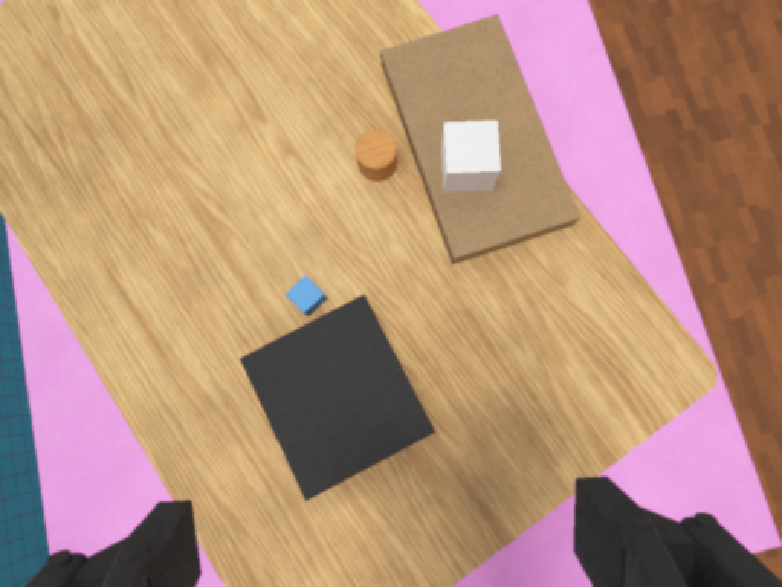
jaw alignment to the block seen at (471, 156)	2.8 inches right, 4.2 inches up
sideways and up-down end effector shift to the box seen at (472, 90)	3.3 inches right, 6.5 inches up
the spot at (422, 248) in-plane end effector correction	1.6 inches right, 1.3 inches up
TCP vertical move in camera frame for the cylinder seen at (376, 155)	Up
